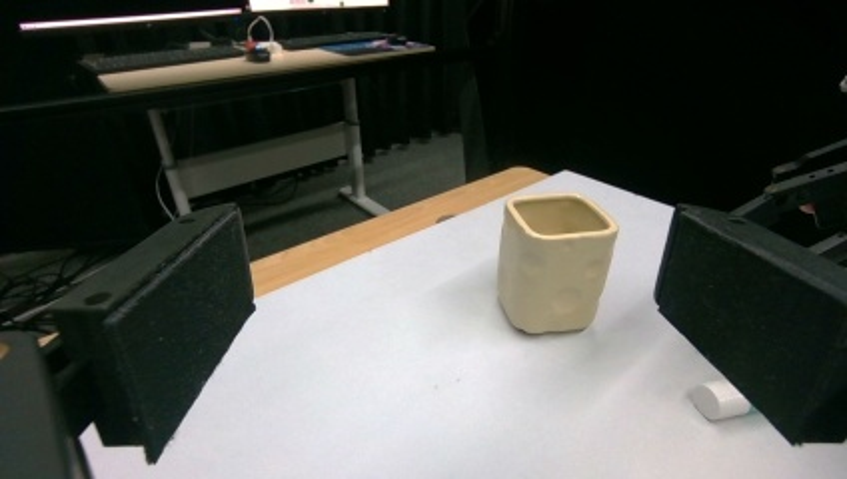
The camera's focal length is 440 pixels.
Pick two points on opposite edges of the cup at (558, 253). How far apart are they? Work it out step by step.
Real size ~ 12.9 cm
Edges: (558, 194), (558, 332)
Size in the image = 332 - 194 = 138 px
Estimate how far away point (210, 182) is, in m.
1.71
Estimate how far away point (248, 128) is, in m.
2.08
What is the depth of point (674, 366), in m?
0.37
